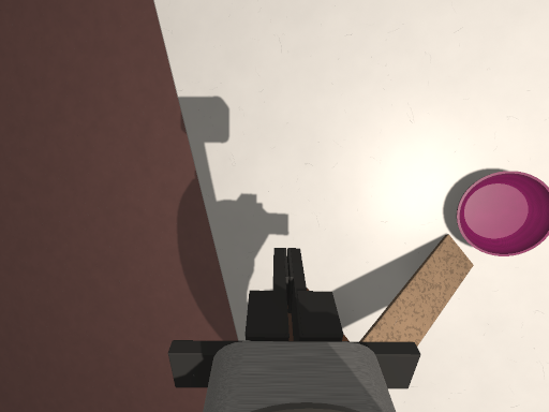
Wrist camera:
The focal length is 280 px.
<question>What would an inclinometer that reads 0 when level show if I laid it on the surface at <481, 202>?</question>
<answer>0 deg</answer>
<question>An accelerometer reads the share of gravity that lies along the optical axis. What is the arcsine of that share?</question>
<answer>75 deg</answer>
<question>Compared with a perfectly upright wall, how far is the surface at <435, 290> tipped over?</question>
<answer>52 deg</answer>
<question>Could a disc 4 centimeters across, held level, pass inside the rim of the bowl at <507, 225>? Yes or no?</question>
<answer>yes</answer>
